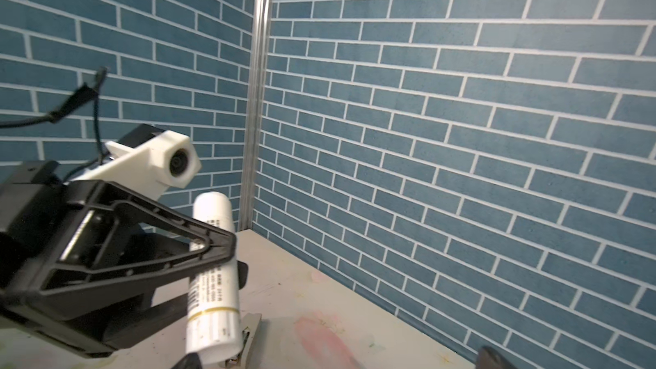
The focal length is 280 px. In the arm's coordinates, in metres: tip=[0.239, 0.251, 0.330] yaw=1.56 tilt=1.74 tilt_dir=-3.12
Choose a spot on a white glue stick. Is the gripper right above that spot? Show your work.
White glue stick: at (214, 339)
Spot straight below the gripper: below the picture
Gap right in the picture ≈ -0.050 m
Gap up in the picture ≈ 0.031 m
Picture right, in the arm's axes = (cos(yaw), sin(yaw)) = (cos(1.56), sin(1.56)) = (0.011, 1.000)
Picture up, in the arm's axes = (-sin(yaw), cos(yaw)) = (-1.000, 0.011)
Move = gap right × picture right + gap up × picture up = -0.050 × (0.011, 1.000) + 0.031 × (-1.000, 0.011) = (-0.032, -0.050) m
Goal = tip + move = (0.239, 0.251) + (-0.032, -0.050) = (0.207, 0.201) m
Length of the move = √((-0.032)² + (-0.050)²) = 0.059 m
Lined up (within 0.02 m)? 0.059 ≥ 0.02, so no
